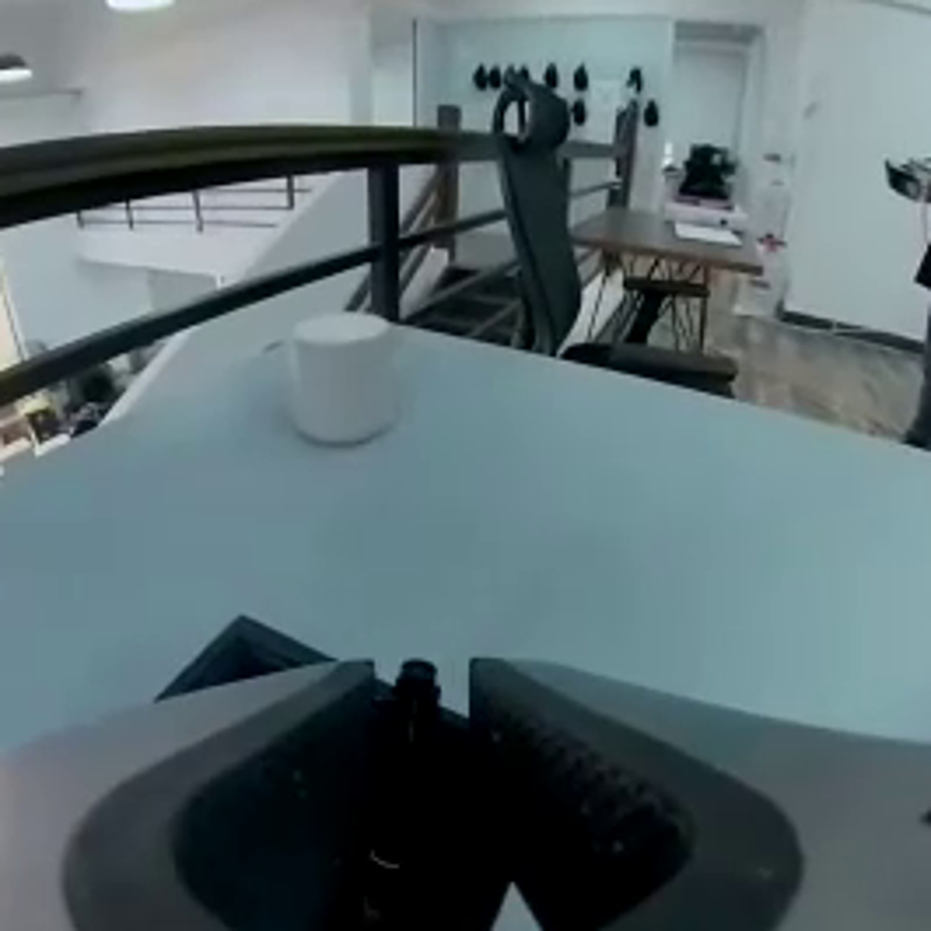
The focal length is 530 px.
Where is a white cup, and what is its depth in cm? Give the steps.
Location: (344, 351)
Edges: (292, 381), (394, 375)
Span in pixels = √((394 − 292)² + (381 − 375)²) = 102 px
Actual span ≈ 8.4 cm
Depth = focal length × actual span / span in pixels = 530 × 8.4 / 102 = 43.6 cm
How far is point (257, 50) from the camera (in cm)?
444.6
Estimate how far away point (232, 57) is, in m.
4.58
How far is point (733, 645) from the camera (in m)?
0.26
